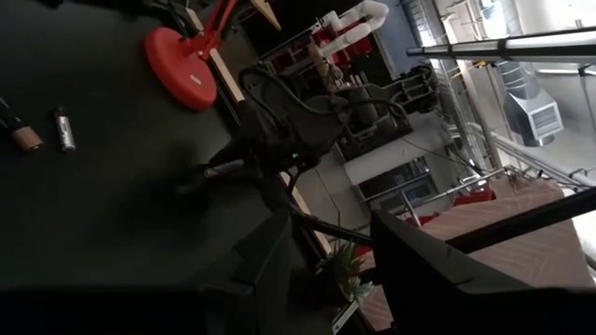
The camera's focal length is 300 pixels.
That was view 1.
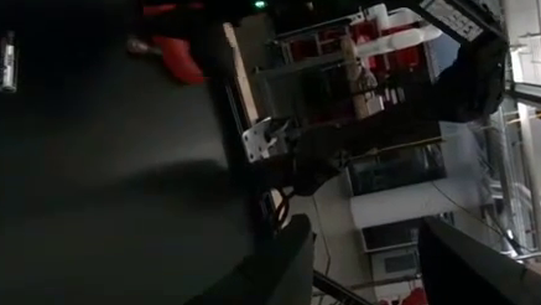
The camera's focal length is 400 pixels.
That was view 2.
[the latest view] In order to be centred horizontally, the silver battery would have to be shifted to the right.
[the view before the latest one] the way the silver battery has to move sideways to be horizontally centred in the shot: right.
